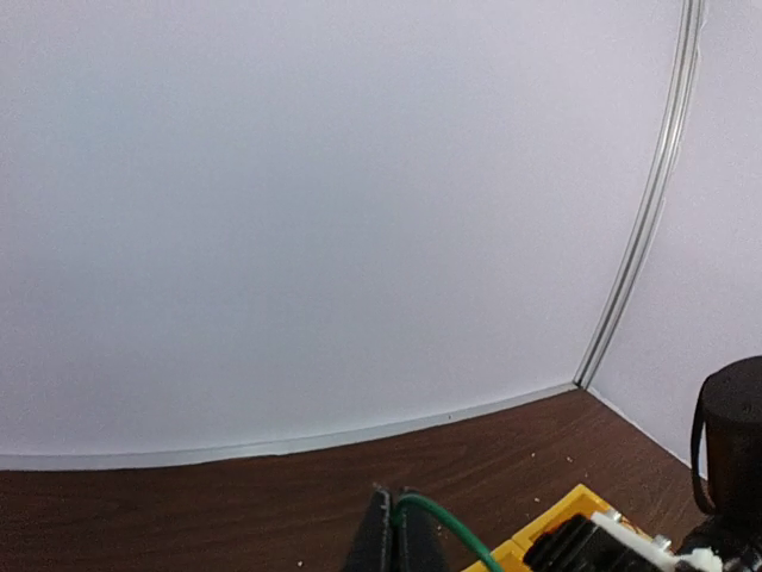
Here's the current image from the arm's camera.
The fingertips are 241 millimetres off the work surface.
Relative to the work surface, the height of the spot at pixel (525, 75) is 452 millimetres.
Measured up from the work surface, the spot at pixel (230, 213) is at 247 millimetres.
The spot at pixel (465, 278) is 196 millimetres above the work surface.
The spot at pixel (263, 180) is 277 millimetres above the work surface.
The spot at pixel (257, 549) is 0 millimetres above the work surface.
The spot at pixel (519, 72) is 451 millimetres above the work surface.
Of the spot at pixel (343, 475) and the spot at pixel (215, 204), the spot at pixel (215, 204) is higher.
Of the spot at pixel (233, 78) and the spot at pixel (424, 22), the spot at pixel (424, 22) is higher.
